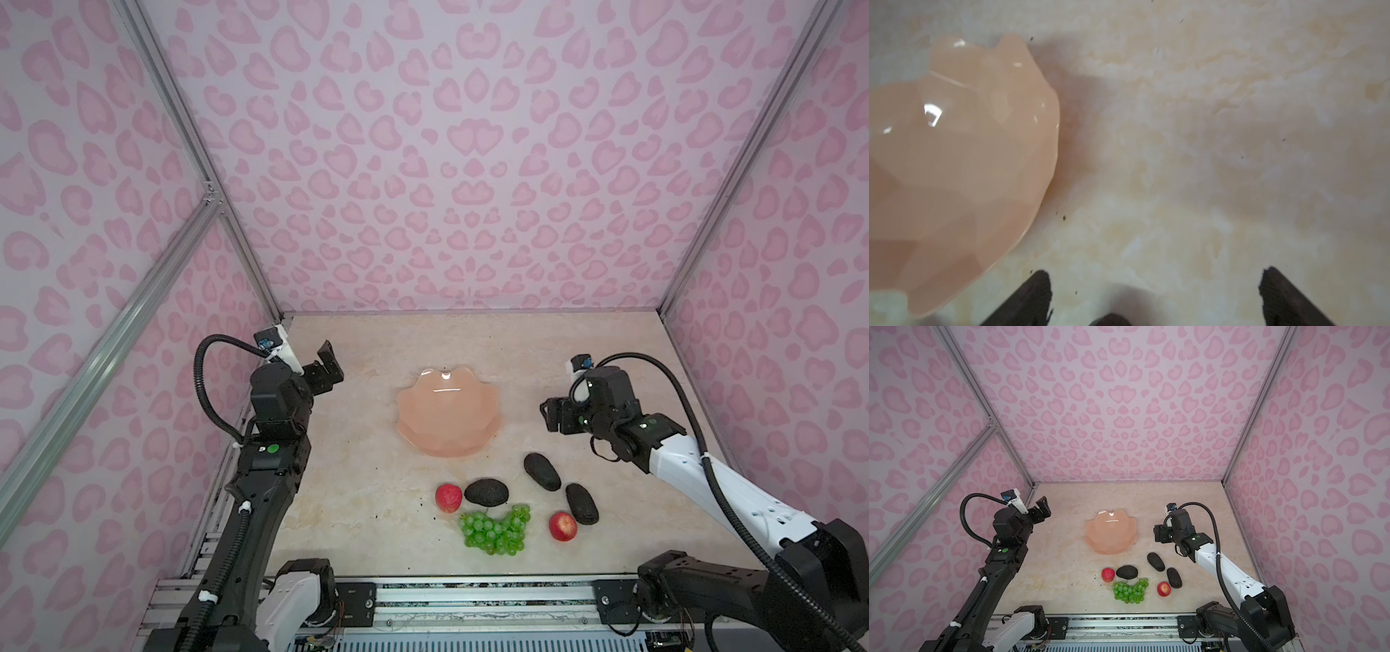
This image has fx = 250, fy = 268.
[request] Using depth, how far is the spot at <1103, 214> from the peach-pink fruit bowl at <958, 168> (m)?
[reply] 0.189
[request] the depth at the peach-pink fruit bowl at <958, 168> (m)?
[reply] 0.314
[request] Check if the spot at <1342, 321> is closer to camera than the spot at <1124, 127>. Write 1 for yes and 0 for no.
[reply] 1
